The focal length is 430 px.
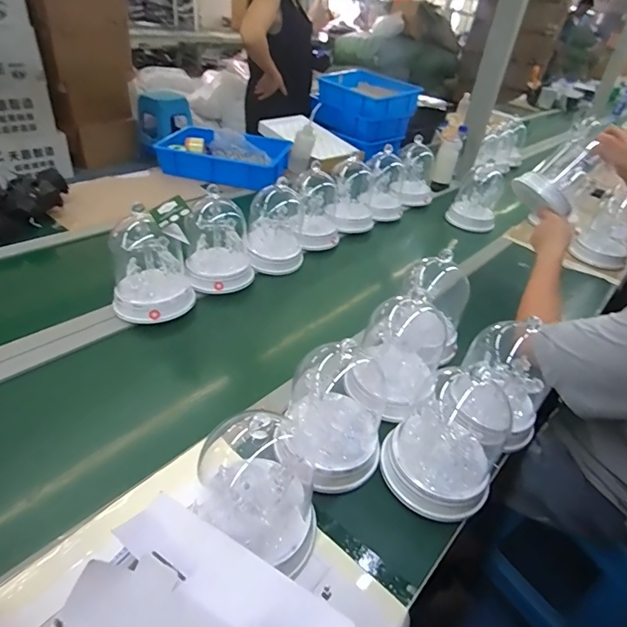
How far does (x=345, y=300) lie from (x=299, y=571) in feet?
2.470

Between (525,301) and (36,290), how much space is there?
3.785 feet

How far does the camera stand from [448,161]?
155.5 cm

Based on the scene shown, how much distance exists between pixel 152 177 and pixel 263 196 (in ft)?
2.074

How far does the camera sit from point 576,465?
84.8 centimetres

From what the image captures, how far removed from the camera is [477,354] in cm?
67.6

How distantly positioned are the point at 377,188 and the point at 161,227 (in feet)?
2.647

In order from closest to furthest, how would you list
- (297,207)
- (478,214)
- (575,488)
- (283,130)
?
(575,488)
(297,207)
(478,214)
(283,130)

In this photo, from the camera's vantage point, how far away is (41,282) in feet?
3.488

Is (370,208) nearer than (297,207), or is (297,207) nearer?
(297,207)

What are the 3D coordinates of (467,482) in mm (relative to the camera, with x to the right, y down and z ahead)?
(207, 226, 569)

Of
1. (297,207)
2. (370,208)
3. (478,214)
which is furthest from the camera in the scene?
(478,214)

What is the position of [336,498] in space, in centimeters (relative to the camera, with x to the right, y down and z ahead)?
(3.1, 24.9, 57.4)

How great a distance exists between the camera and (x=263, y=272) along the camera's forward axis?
1.011 m

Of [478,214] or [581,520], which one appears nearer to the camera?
[581,520]

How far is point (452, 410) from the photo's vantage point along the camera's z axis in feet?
1.743

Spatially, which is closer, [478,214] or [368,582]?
[368,582]

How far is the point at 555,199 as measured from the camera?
947 mm

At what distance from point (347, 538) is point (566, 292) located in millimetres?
1027

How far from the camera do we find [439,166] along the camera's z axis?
5.080 ft

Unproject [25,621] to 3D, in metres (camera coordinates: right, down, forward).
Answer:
(-0.289, 0.310, 0.427)

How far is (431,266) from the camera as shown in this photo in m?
0.772

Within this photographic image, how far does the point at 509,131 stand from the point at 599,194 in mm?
700
